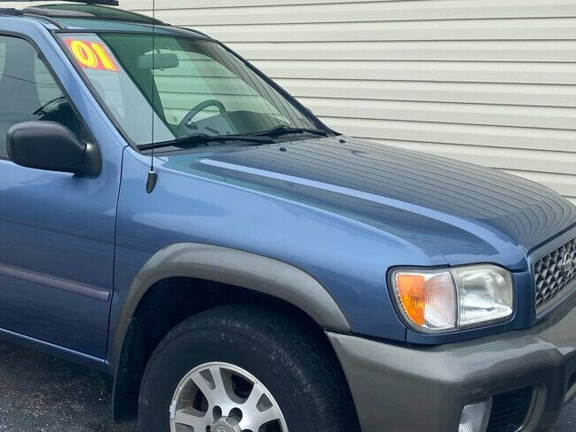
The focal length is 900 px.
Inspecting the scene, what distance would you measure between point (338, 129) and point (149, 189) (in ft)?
11.9

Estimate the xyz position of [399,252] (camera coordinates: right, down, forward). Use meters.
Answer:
(0.33, 0.11, 2.75)

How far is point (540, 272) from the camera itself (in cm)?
309

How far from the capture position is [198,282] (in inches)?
126

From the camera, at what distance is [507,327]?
9.53ft

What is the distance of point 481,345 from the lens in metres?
2.81

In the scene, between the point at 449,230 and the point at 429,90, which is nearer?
the point at 449,230

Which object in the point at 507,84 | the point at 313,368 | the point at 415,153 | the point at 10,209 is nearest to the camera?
the point at 313,368

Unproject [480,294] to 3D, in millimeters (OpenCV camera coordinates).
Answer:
(584, 235, 2851)

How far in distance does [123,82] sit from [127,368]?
1.11 m

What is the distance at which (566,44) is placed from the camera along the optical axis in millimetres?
5709

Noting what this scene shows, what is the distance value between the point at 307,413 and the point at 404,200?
0.80m

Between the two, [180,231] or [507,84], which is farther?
[507,84]

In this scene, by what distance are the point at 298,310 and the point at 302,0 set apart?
4.19m

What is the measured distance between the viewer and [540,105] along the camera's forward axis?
5.85 metres

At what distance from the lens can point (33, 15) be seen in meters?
3.65

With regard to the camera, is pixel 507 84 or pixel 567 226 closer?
pixel 567 226

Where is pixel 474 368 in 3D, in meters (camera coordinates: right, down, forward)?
(0.54, 0.44, 2.73)

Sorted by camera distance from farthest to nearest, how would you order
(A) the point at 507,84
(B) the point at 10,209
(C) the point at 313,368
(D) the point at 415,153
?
(A) the point at 507,84, (D) the point at 415,153, (B) the point at 10,209, (C) the point at 313,368

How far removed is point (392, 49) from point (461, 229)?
3.58 m

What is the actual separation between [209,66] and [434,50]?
240 cm

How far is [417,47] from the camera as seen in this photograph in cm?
621

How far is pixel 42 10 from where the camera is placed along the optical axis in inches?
151
